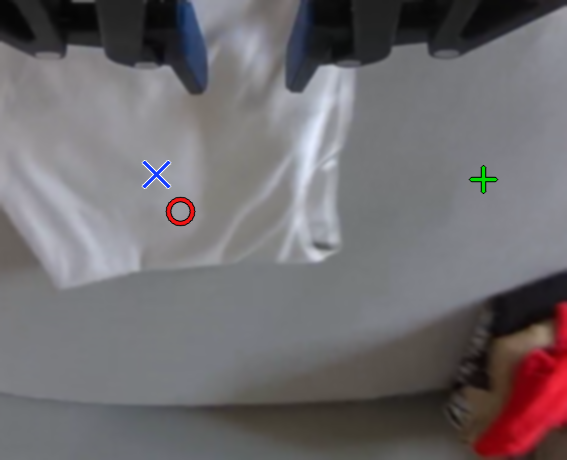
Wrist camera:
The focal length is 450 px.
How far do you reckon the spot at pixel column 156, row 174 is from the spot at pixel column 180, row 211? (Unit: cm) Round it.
3 centimeters.
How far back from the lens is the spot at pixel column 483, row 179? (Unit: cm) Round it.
28 centimeters.
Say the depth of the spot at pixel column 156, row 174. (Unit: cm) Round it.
24 centimeters.
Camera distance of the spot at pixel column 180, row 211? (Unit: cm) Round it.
26 centimeters.
